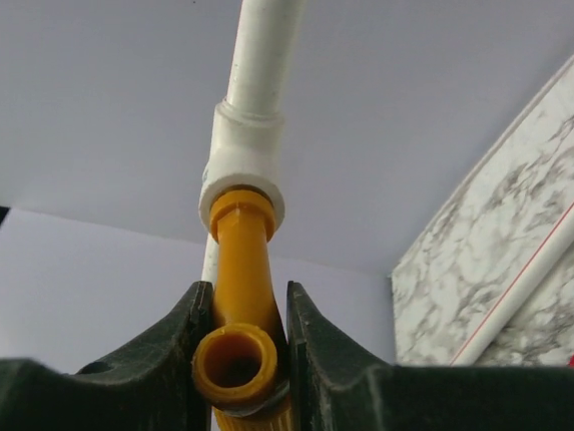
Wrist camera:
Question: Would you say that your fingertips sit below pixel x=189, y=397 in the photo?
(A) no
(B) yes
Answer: A

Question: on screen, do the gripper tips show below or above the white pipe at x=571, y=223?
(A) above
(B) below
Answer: B

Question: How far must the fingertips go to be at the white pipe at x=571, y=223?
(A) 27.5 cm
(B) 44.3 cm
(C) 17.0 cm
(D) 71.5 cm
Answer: B

